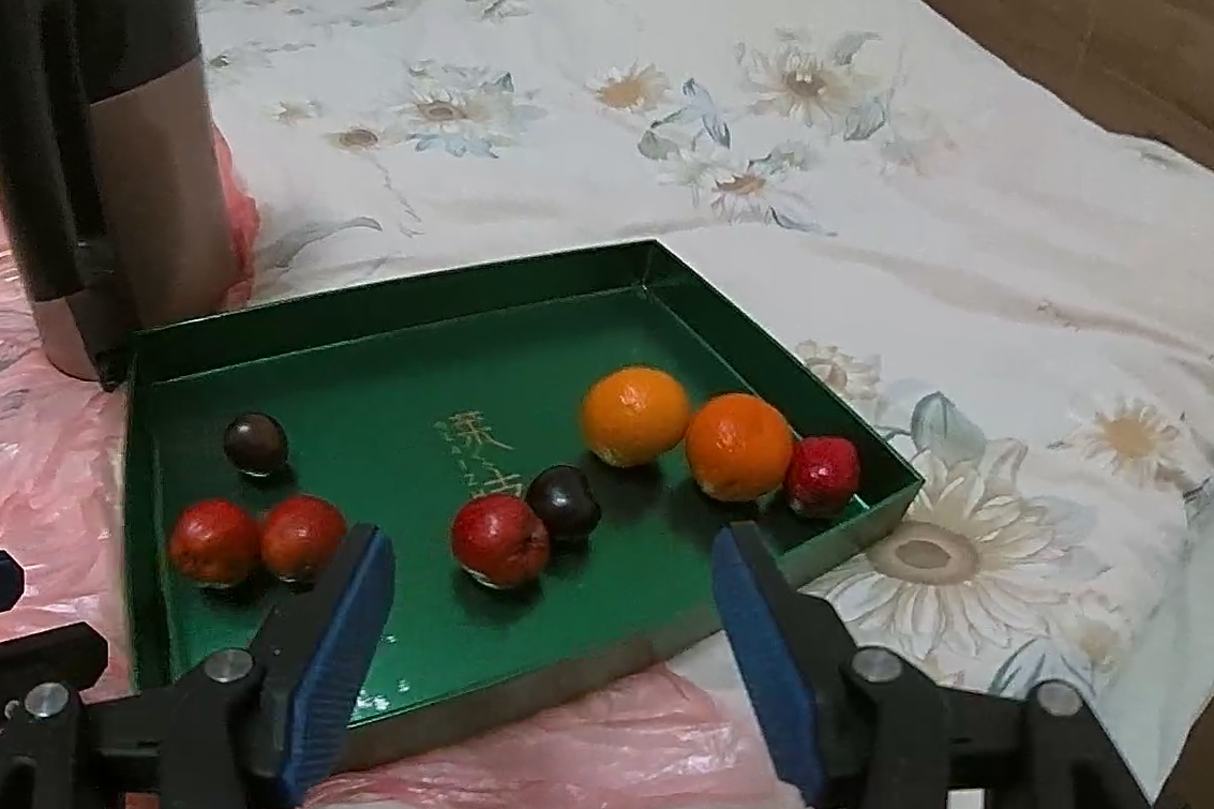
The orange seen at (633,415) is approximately 0.044 meters in width.
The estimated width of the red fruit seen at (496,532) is 0.034 meters.
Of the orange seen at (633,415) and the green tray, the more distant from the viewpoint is the green tray.
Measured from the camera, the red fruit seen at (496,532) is 0.212 meters away.
